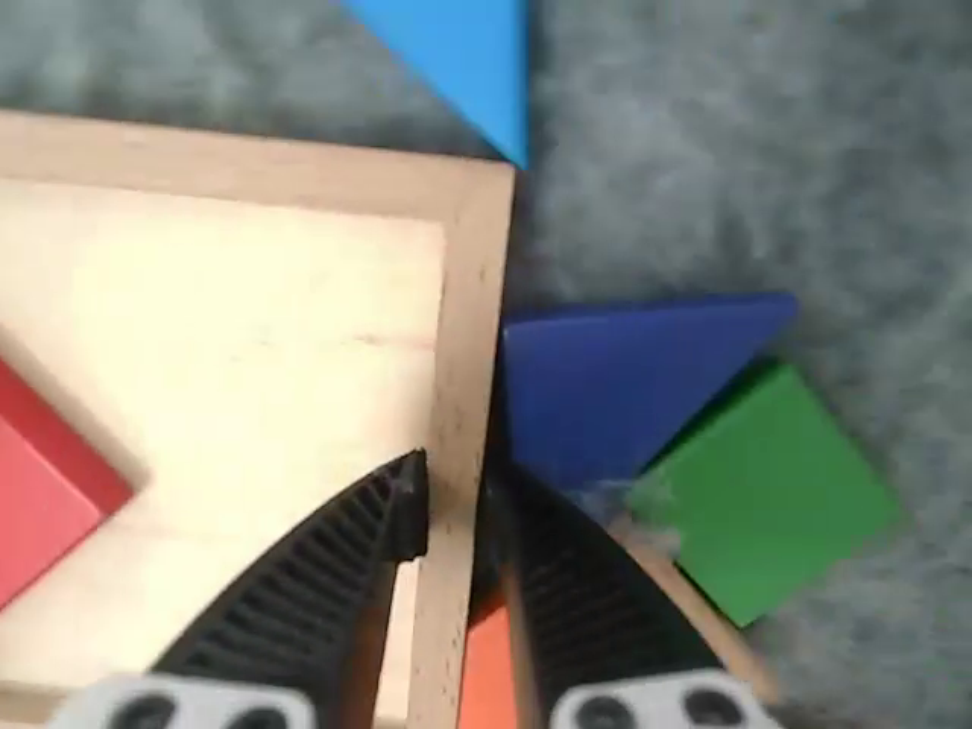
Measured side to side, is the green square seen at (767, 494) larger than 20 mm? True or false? True.
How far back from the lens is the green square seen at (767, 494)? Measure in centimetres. 11.7 cm.
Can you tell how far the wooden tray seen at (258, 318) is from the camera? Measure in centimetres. 12.2 cm.
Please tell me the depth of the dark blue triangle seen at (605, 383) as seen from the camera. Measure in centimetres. 11.3 cm.
